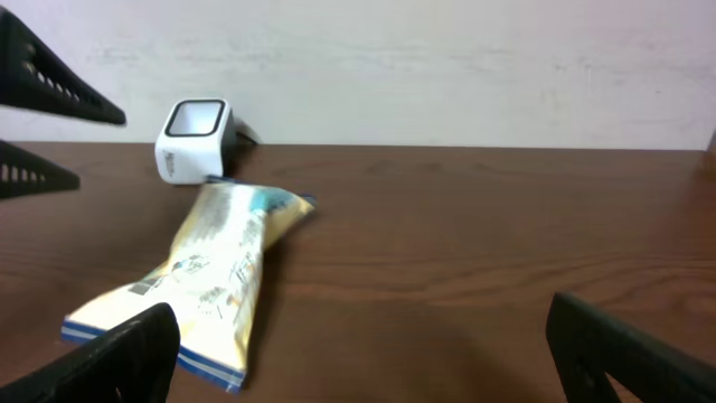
How far does the TCP still need to travel forward to reach the level of the packet at (213, 279)?
15.9 cm

Along the approach direction, how far is the scanner at (192, 141) past the fingertips?
38.7 cm

Is the scanner at (192, 141) right of the gripper or left of it?
left

The packet at (213, 279) on the left side of the tool? Write 1 for yes and 0 for no.
1

